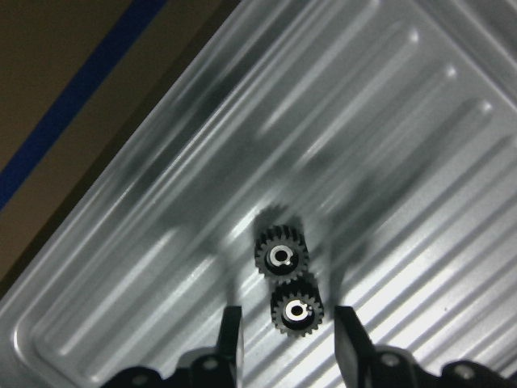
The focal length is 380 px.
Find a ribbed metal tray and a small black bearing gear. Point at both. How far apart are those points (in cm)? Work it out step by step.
Ribbed metal tray: pixel (358, 119), depth ~ 14.4 cm
Small black bearing gear: pixel (280, 248), depth ~ 14.6 cm
Offset across the image ~ 5.8 cm
Depth offset = 14.6 - 14.4 = 0.2 cm
Distance = sqrt(offset across the image**2 + depth offset**2) = sqrt(5.8**2 + 0.2**2) = 5.8 cm
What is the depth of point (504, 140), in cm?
14.2
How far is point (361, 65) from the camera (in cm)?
13.9
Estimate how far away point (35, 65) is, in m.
0.15
